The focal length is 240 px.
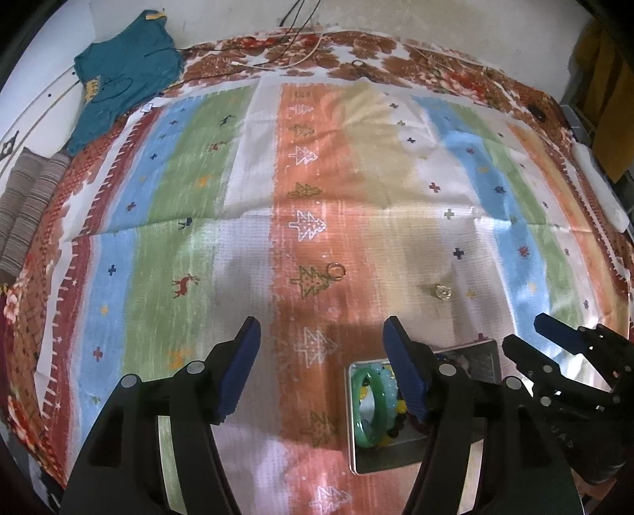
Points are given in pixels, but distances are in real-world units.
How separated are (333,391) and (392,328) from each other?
134mm

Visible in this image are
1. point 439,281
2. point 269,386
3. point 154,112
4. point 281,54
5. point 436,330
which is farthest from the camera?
point 281,54

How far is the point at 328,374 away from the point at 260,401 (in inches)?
2.69

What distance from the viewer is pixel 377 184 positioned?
1.032ft

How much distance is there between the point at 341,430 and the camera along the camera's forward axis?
0.615 feet

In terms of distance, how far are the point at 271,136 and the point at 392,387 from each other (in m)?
0.382

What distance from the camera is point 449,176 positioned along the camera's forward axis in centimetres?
33.4

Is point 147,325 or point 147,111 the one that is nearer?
point 147,325

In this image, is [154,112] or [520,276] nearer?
[520,276]

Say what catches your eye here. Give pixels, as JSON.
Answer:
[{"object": "gold ring", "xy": [336, 271]}]

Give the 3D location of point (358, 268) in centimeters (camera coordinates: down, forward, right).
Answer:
(0.8, 26.6, 4.1)

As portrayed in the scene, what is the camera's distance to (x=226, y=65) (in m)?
0.489

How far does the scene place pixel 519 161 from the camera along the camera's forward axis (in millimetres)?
404

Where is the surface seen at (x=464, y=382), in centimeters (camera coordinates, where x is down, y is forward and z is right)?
(4.2, 6.6, 4.9)

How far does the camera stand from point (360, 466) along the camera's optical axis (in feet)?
0.448

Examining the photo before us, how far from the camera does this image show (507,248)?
0.287 m

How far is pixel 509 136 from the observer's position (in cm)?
45.4

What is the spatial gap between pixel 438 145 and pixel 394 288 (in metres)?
0.303
